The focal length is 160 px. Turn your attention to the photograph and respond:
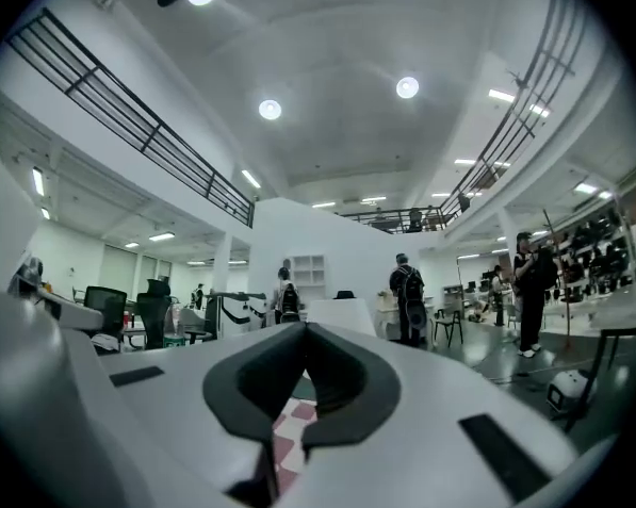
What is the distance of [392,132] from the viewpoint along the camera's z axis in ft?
14.023

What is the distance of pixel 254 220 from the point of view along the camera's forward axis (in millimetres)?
4205

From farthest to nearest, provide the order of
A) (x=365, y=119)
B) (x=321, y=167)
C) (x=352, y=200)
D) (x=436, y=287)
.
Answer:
(x=352, y=200) > (x=321, y=167) > (x=436, y=287) > (x=365, y=119)

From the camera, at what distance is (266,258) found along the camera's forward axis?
379.8 centimetres

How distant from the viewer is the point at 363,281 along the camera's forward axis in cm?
329.7

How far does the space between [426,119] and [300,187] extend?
5602 mm

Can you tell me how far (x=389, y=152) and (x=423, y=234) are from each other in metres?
3.262

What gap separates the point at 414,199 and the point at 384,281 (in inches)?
215.51

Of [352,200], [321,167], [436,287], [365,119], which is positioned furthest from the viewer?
[352,200]

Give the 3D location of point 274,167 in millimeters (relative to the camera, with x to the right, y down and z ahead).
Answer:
(-1675, -3361, 5645)

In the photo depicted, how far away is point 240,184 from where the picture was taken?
18.973ft

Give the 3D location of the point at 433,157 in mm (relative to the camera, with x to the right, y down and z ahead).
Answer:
(3866, -3136, 4235)

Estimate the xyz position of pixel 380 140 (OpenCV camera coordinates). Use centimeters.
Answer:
(222.3, -388.1, 465.9)

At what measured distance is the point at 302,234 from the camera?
3.750m

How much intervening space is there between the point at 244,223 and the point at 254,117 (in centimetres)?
304.9

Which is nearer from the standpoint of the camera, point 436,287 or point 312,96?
point 312,96

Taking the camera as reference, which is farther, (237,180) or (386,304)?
(237,180)

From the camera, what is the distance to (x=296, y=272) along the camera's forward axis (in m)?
3.464

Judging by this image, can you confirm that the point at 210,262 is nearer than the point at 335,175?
Yes

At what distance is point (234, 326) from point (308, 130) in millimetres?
5506

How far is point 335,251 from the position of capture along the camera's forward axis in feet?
11.541

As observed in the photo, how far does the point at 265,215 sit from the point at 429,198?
772.1cm

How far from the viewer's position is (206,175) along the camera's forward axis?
106.43 inches
